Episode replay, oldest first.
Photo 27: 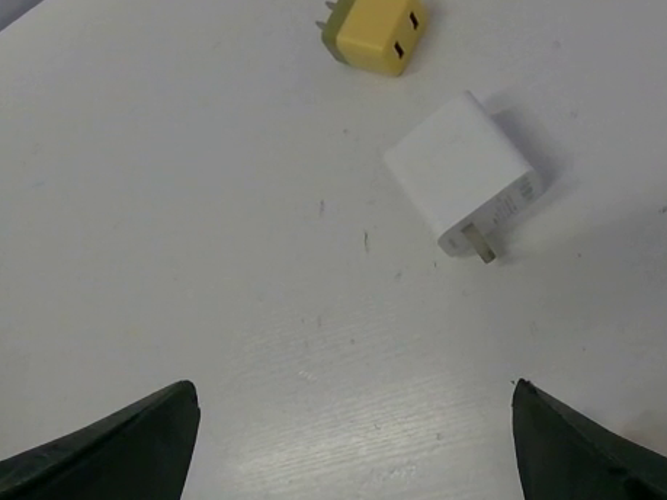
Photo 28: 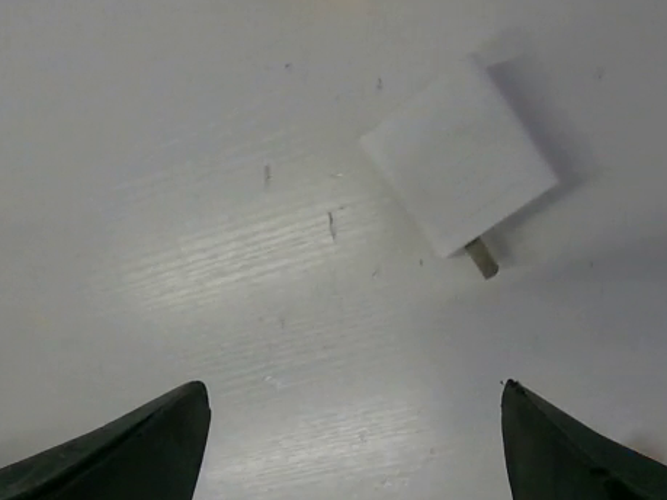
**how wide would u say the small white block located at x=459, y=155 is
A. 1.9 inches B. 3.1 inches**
A

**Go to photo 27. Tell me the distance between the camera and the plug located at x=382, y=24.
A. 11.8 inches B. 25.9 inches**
A

